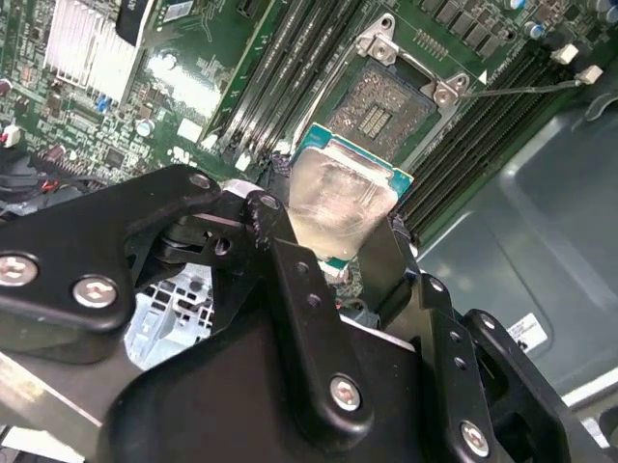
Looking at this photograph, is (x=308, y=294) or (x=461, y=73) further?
(x=461, y=73)

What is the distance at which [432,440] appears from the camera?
0.220 ft

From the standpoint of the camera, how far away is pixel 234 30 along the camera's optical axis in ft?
0.690

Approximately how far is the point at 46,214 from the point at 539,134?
10.42 inches

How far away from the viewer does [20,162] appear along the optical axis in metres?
0.256

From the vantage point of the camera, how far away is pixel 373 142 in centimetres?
24.0

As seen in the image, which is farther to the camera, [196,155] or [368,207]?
[196,155]

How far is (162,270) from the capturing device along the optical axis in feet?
0.318

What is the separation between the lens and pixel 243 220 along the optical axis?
0.109 m

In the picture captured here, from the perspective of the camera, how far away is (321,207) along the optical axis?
0.482ft

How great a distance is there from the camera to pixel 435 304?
0.359 ft

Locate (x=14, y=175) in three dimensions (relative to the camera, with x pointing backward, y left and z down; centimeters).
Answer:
(-25.9, 20.1, -3.8)

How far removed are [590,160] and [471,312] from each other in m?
0.147

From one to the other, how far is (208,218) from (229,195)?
0.68 inches

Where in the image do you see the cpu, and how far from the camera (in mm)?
(339, 199), 145 mm

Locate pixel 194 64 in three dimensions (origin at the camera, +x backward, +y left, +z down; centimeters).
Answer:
(-22.1, 6.5, -9.6)

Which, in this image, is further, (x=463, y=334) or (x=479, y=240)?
(x=479, y=240)

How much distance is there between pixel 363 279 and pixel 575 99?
0.608ft
